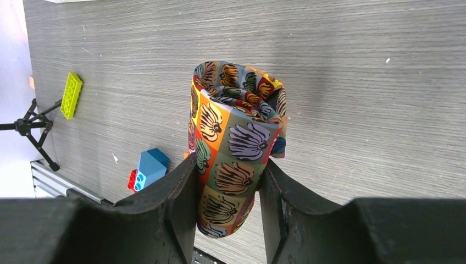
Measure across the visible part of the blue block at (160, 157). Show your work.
Actual span ≈ 3.5 cm
Opposite edges: (151, 149), (168, 163)
Apparent span = √((168 - 151)² + (163 - 149)²) = 22 px
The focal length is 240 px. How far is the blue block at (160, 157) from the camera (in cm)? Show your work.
Distance from the camera = focal length × actual span / apparent span = 240 × 3.5 / 22 = 38.2 cm
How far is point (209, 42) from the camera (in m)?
0.297
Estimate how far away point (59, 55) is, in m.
0.490
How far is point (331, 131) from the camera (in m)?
0.241
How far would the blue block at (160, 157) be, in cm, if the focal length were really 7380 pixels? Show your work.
Distance from the camera = focal length × actual span / apparent span = 7380 × 3.5 / 22 = 1174.1 cm
